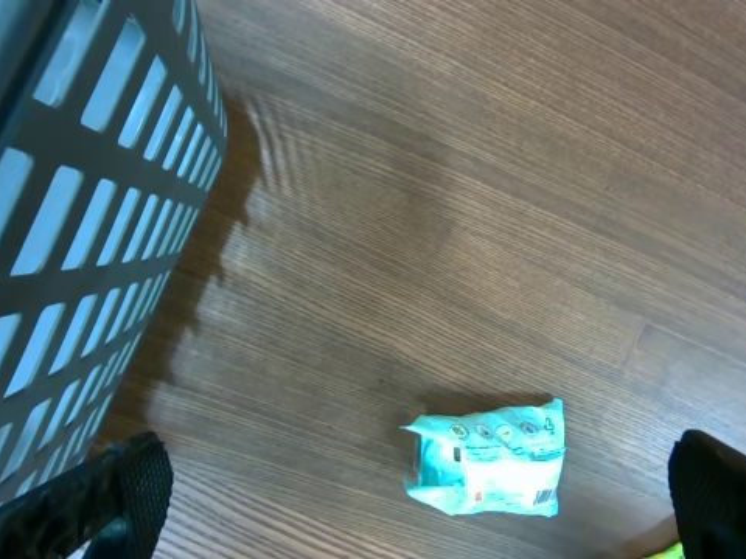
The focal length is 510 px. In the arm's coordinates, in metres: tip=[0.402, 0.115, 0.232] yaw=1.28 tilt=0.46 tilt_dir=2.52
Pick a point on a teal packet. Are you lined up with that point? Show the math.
Teal packet: at (488, 465)
Going straight down, the gripper lands at: (361, 323)
Offset right in the image ≈ 0.077 m
Offset up in the image ≈ -0.084 m
Image right, in the arm's axes = (cos(yaw), sin(yaw)) = (cos(1.28), sin(1.28)) = (0.287, 0.958)
Image up, in the arm's axes = (-sin(yaw), cos(yaw)) = (-0.958, 0.287)
Move = offset right × image right + offset up × image up = 0.077 × (0.287, 0.958) + (-0.084) × (-0.958, 0.287) = (0.103, 0.050) m
New position = tip + move = (0.402, 0.115) + (0.103, 0.050) = (0.505, 0.165) m
Length of the move = √(0.103² + 0.050²) = 0.114 m
Lined up (within 0.02 m)? 0.114 ≥ 0.02, so no
